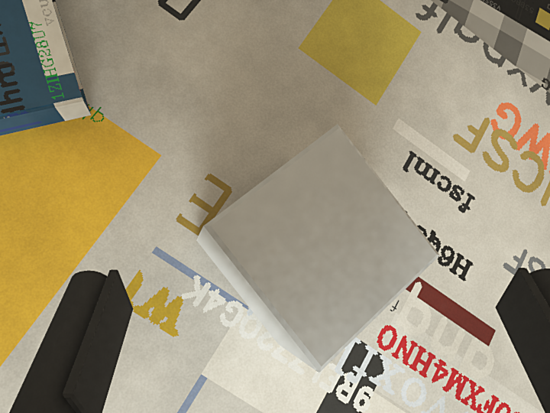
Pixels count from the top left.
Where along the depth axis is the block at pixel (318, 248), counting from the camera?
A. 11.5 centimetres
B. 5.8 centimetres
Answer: A. 11.5 centimetres
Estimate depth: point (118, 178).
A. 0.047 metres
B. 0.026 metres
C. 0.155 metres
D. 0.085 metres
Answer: C. 0.155 metres
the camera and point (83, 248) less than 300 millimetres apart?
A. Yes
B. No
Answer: A. Yes
